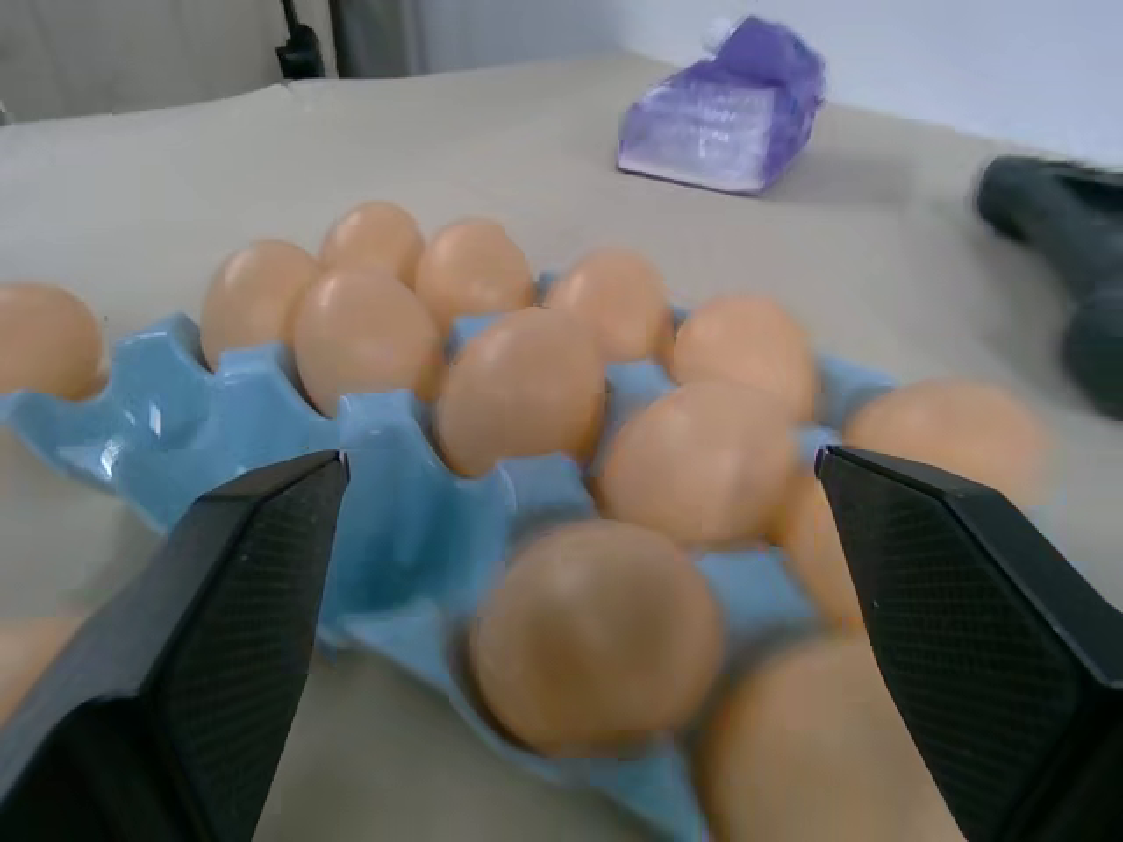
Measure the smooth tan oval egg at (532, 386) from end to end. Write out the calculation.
True size ~ 4.1 cm
Endpoints: (437, 402), (604, 375)
Size in the image = sqrt((604 - 437)**2 + (402 - 375)**2) = 169 px
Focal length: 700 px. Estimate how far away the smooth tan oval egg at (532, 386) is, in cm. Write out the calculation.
Distance from the camera = focal length * true size / size in the image = 700 * 4.1 / 169 = 17.0 cm
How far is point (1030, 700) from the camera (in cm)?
6.0
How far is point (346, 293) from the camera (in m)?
0.192
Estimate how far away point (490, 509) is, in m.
0.152
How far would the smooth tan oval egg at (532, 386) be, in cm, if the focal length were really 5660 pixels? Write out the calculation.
Distance from the camera = focal length * true size / size in the image = 5660 * 4.1 / 169 = 137.3 cm
